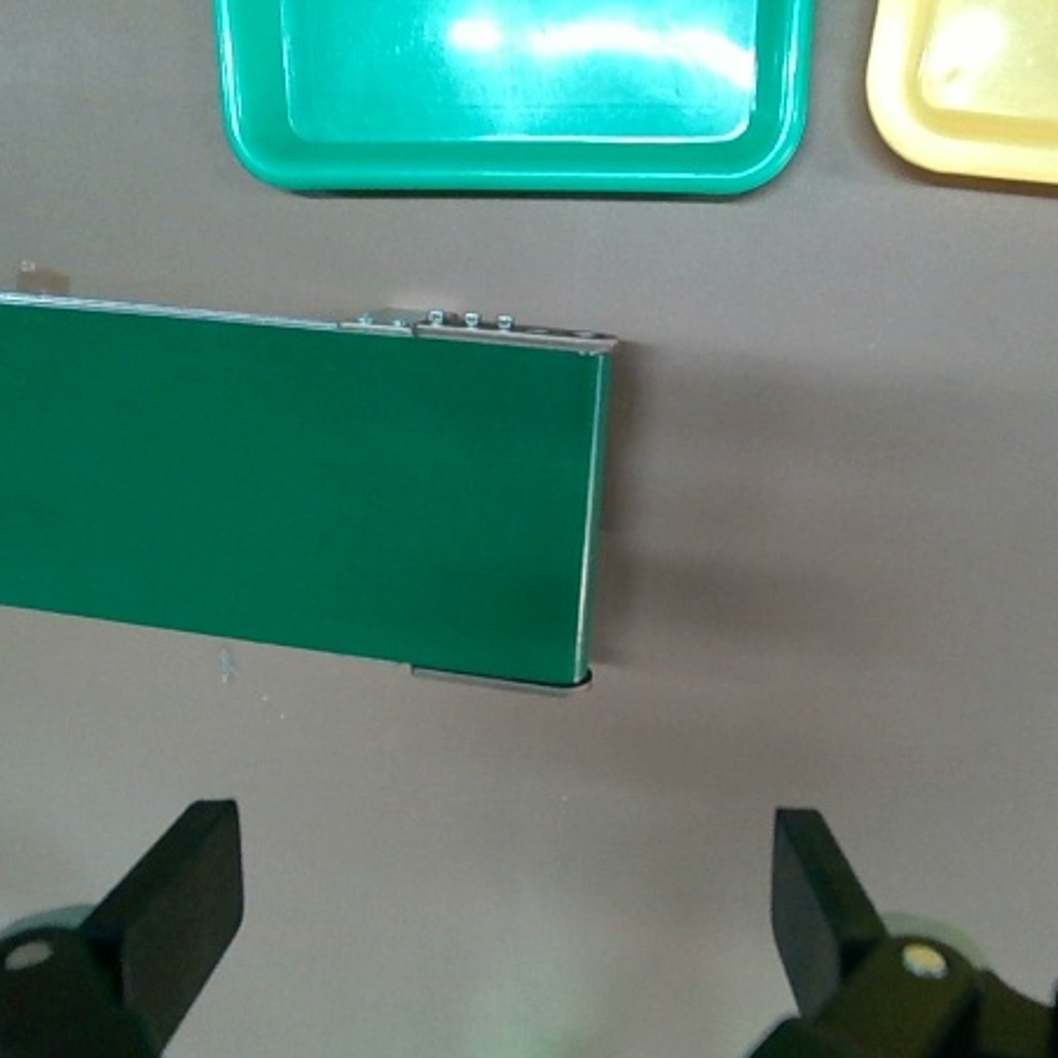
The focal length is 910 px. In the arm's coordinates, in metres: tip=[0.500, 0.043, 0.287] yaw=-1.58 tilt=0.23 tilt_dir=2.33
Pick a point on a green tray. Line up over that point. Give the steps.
Green tray: pixel (389, 62)
Going straight down, the gripper lands at: (647, 458)
Gap right in the image ≈ -0.118 m
Gap up in the image ≈ 0.181 m
Image right, in the arm's axes = (cos(yaw), sin(yaw)) = (cos(-1.58), sin(-1.58)) = (-0.009, -1.000)
Image up, in the arm's axes = (-sin(yaw), cos(yaw)) = (1.000, -0.009)
Move = gap right × image right + gap up × image up = -0.118 × (-0.009, -1.000) + 0.181 × (1.000, -0.009) = (0.182, 0.116) m
New position = tip + move = (0.500, 0.043) + (0.182, 0.116) = (0.682, 0.159) m
Distance to move = √(0.182² + 0.116²) = 0.216 m
Already lined up (within 0.02 m)? 0.216 ≥ 0.02, so no
